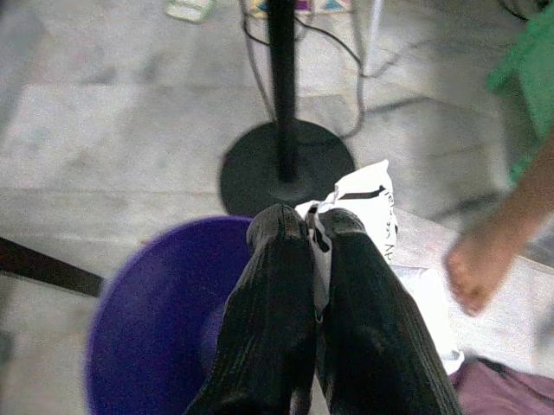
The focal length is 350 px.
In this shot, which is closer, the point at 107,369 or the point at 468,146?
the point at 107,369

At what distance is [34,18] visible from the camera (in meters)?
0.927

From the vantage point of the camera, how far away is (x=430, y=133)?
77.2 centimetres

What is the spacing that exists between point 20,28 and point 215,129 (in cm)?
61.4

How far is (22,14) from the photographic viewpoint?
3.058ft

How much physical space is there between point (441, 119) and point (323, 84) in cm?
27.7

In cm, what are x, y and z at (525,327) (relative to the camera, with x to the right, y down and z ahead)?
(43.5, 21.7, 61.3)

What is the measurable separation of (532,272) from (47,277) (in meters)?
0.822

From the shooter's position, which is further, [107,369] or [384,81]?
[384,81]

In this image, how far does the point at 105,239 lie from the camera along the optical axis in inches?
27.70

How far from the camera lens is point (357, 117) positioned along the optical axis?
0.781 metres

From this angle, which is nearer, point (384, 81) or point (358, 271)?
point (358, 271)

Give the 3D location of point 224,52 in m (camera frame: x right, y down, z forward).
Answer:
(-0.131, -0.376, 0.871)

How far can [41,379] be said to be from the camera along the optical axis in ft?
2.001

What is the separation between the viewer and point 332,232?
0.248 ft

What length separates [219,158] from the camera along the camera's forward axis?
0.764 metres

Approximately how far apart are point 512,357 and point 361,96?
58.6 centimetres
